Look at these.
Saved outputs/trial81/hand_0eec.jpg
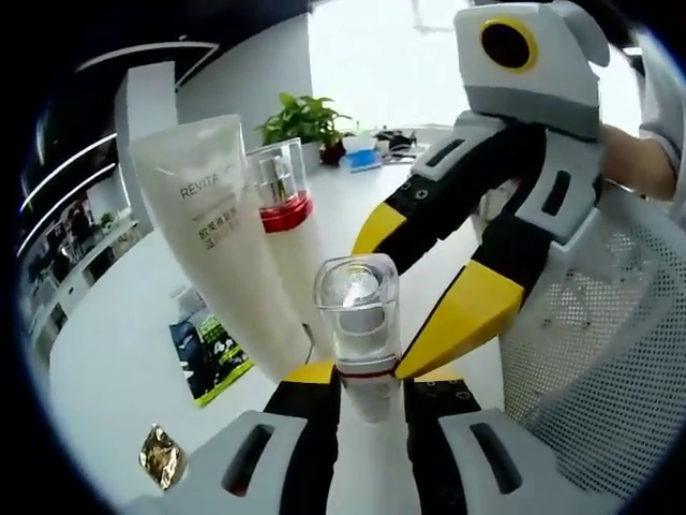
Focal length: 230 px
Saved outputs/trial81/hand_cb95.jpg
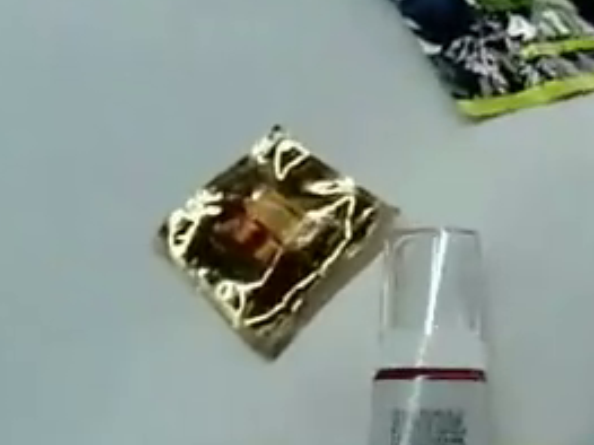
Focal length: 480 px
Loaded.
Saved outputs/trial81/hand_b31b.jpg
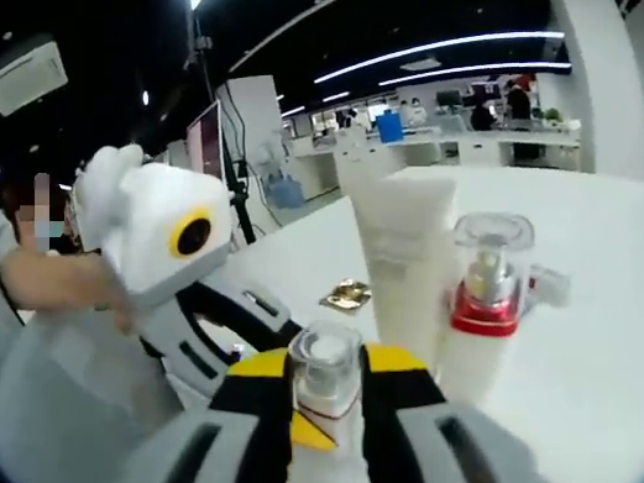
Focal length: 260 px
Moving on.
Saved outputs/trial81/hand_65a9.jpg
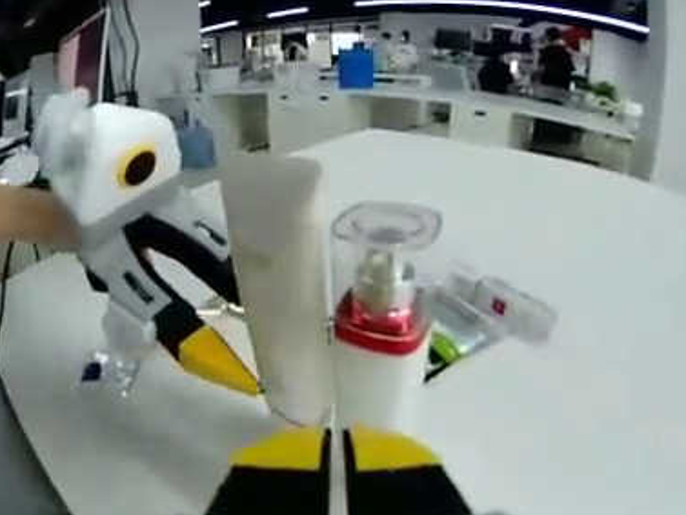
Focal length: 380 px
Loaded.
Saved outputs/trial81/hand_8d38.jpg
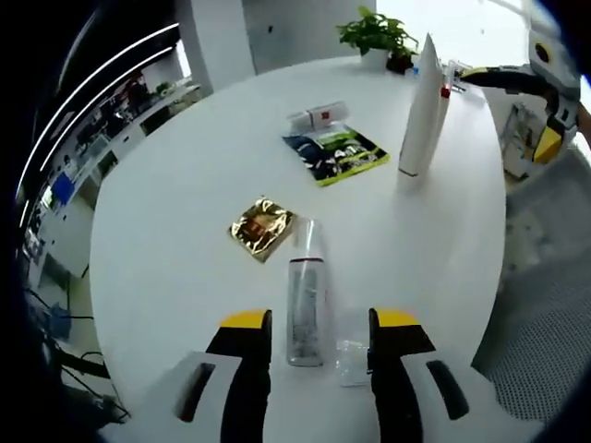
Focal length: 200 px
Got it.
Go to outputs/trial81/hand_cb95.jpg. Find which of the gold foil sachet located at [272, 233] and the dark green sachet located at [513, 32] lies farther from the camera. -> The dark green sachet.
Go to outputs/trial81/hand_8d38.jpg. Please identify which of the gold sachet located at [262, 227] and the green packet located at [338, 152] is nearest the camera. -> The gold sachet.
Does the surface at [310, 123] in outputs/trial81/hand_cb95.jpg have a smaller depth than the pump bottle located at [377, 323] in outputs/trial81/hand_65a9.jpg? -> No.
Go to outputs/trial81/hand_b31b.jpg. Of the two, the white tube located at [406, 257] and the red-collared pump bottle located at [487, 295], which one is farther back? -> The white tube.
